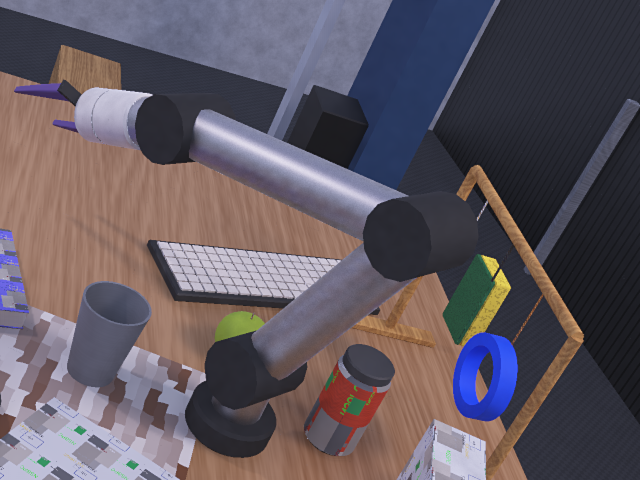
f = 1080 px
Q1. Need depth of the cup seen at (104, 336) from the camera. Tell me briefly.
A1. Roughly 4.0ft from the viewpoint.

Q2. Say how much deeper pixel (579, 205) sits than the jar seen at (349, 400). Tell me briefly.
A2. 9.5ft more distance.

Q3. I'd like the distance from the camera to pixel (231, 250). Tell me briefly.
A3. Pixel (231, 250) sits about 5.4ft away.

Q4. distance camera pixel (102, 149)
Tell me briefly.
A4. About 5.9ft.

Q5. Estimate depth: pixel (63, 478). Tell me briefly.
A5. That's 3.7ft.

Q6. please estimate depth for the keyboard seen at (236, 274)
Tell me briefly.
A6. Estimated at 5.2ft.

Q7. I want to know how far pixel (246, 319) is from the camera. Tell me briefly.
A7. That's 4.6ft.

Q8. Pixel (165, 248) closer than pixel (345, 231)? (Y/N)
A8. N

